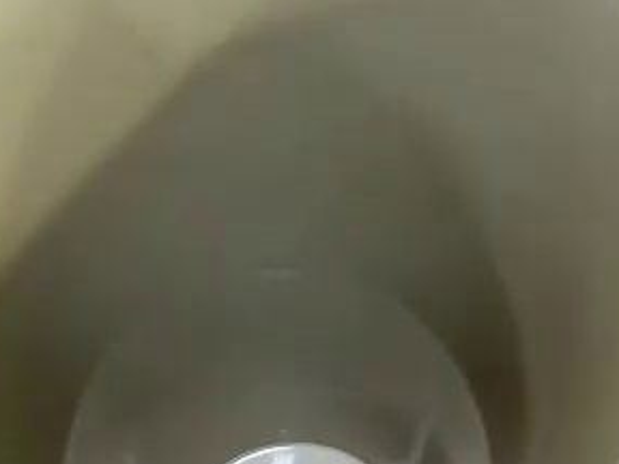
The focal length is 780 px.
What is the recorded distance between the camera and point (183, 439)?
166 millimetres

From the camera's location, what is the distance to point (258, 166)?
0.144m

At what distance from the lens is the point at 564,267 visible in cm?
11.5

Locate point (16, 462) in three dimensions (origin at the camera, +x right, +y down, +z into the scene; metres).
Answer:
(-0.052, 0.041, 0.127)

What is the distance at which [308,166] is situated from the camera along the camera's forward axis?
0.144 metres

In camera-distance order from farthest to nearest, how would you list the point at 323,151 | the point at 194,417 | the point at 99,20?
the point at 194,417 > the point at 323,151 > the point at 99,20

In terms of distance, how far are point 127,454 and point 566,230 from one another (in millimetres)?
101

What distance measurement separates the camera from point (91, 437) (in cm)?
15.0

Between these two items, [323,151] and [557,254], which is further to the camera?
[323,151]

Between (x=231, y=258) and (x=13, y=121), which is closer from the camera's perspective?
(x=13, y=121)

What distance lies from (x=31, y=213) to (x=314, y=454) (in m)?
0.085

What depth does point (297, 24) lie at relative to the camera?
0.128 m

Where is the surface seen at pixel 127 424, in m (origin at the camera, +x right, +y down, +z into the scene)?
(-0.038, 0.040, 0.157)

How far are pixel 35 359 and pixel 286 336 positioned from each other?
5.3 centimetres

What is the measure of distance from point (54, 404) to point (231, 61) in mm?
73

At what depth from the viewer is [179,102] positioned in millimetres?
134

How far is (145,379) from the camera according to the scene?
0.515 feet

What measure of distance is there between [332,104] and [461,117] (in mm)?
24

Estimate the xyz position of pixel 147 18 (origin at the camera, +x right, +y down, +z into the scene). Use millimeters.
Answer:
(-27, -36, 124)

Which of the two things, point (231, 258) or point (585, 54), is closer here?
point (585, 54)

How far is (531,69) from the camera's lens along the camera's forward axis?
0.361 feet

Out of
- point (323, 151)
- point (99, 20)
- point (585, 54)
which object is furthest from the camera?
point (323, 151)
